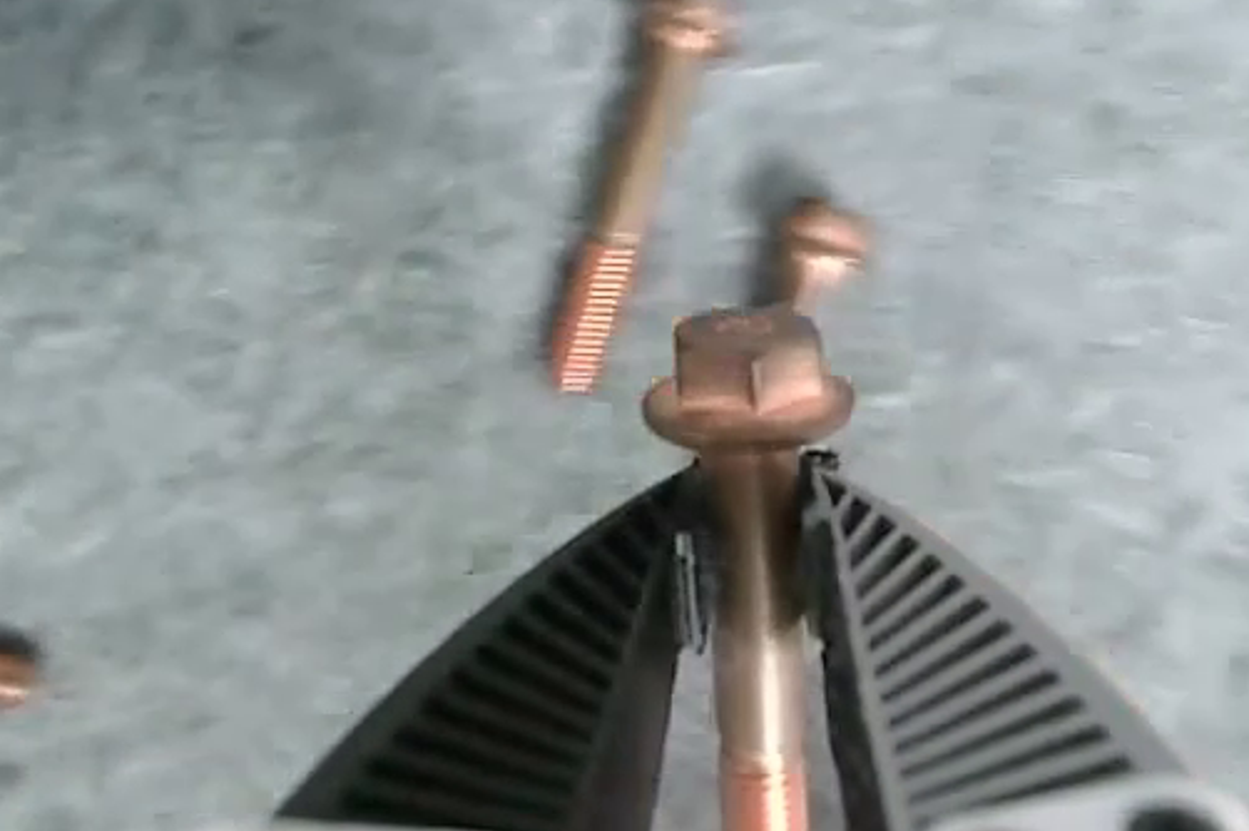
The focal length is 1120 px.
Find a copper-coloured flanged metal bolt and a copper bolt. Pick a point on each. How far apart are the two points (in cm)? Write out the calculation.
Copper-coloured flanged metal bolt: pixel (822, 237), depth ≈ 20.4 cm
Copper bolt: pixel (682, 18), depth ≈ 19.7 cm
Difference across the image ≈ 4.5 cm
Depth difference = 20.4 - 19.7 = 0.7 cm
Total distance = √(difference across the image² + depth difference²) = √(4.5² + 0.7²) = 4.6 cm
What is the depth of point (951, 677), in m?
0.094
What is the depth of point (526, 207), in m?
0.205
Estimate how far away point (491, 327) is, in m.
0.205
